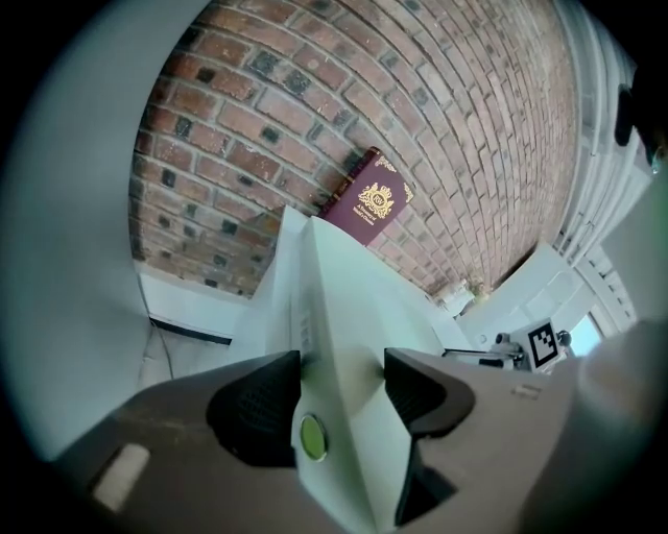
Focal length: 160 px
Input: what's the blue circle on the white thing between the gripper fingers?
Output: The circle is green, not blue.
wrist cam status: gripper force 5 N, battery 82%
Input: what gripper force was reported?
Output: 5 N
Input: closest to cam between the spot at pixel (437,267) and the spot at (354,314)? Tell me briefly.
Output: Should be the spot at (354,314).
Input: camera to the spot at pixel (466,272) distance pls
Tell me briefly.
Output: About 79.6 cm from the camera.
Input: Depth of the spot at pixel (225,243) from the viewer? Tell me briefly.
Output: Around 36.8 cm.
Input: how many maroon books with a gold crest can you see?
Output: There is one.
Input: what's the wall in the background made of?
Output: It's a brick wall, mostly reddish-brown with some darker bricks.
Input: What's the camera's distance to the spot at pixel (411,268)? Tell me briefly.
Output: 63.1 cm or so.
